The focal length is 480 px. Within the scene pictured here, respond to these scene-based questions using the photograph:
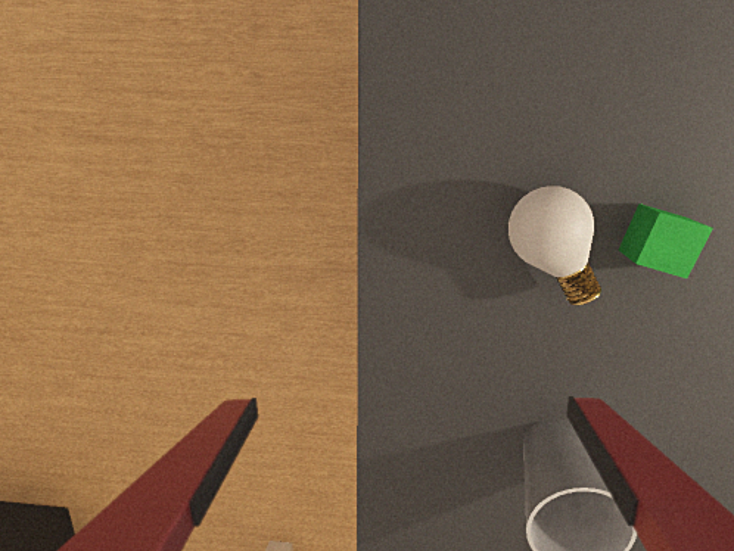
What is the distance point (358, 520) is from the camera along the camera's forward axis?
18.92 inches

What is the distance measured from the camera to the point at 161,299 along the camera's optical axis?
1412 mm

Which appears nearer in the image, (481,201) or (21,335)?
(481,201)

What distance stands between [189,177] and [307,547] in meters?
1.259

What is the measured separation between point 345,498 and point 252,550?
42.3 cm

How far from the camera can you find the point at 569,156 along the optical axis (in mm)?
343

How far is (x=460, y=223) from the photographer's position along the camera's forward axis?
1.219 feet

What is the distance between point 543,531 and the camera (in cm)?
35.8

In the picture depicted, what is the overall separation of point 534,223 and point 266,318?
1147mm

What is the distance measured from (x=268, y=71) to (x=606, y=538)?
115.0 cm

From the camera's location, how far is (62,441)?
5.379 ft

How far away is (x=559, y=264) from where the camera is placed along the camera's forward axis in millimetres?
319

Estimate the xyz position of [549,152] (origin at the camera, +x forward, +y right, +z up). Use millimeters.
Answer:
(345, 136, 91)

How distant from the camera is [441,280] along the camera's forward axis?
15.29 inches

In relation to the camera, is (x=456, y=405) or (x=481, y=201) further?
(x=456, y=405)

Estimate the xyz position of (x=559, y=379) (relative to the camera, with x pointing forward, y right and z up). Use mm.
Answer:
(398, 168, -90)
